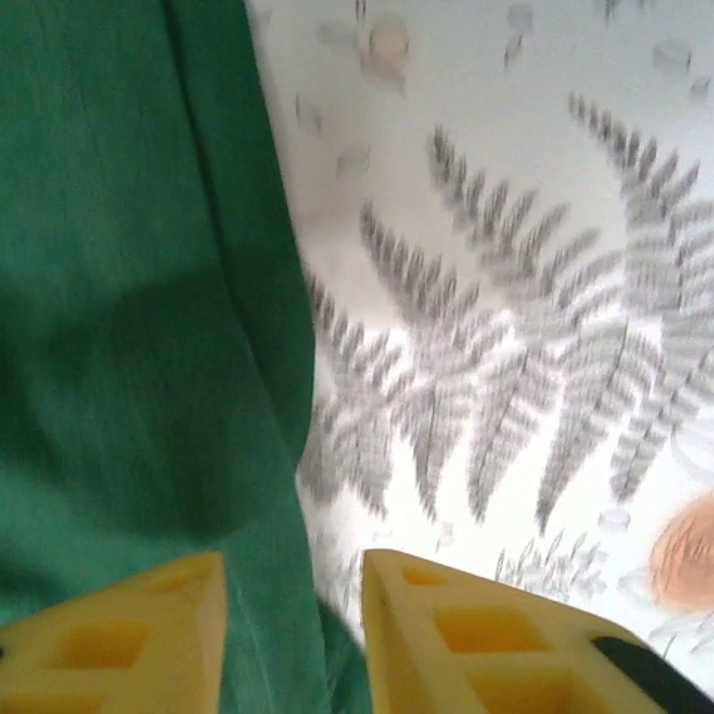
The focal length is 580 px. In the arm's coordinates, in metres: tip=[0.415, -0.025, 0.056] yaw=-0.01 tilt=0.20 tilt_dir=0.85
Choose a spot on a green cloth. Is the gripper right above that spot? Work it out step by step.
Green cloth: pixel (60, 330)
Where the gripper would land: (270, 474)
Gap right in the picture ≈ -0.040 m
Gap up in the picture ≈ 0.034 m
Picture right, in the arm's axes = (cos(yaw), sin(yaw)) = (cos(-0.01), sin(-0.01)) = (1.000, -0.010)
Picture up, in the arm's axes = (-sin(yaw), cos(yaw)) = (0.010, 1.000)
Move = gap right * picture right + gap up * picture up = -0.040 * (1.000, -0.010) + 0.034 * (0.010, 1.000) = (-0.040, 0.034) m
Target = tip + move = (0.415, -0.025) + (-0.040, 0.034) = (0.375, 0.009) m
Length of the move = sqrt((-0.040)^2 + 0.034^2) = 0.052 m
Lined up (within 0.02 m)? 0.052 >= 0.02, so no
